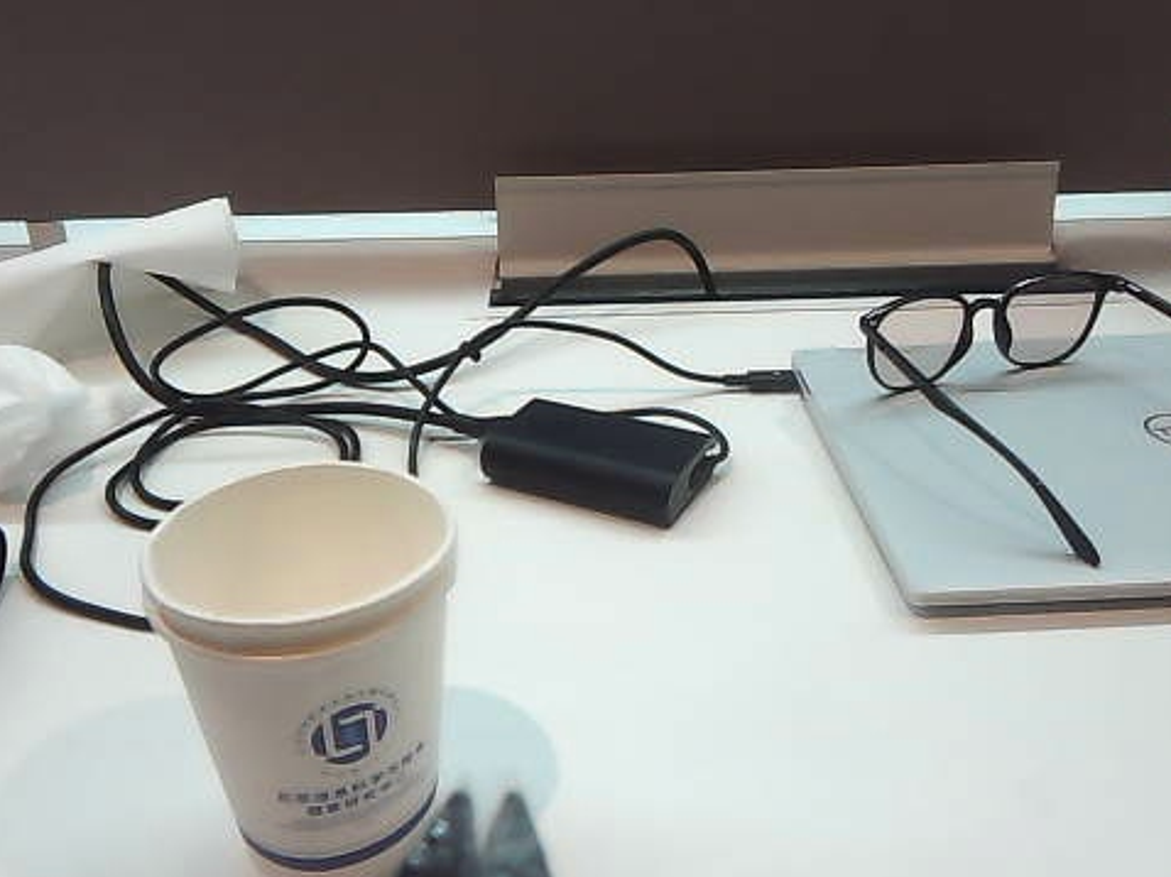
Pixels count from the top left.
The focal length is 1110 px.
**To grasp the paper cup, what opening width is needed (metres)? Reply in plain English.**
0.064 m

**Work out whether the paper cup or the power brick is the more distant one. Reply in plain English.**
The power brick is the farther one.

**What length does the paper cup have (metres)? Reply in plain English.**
I'd guess 0.103 m.

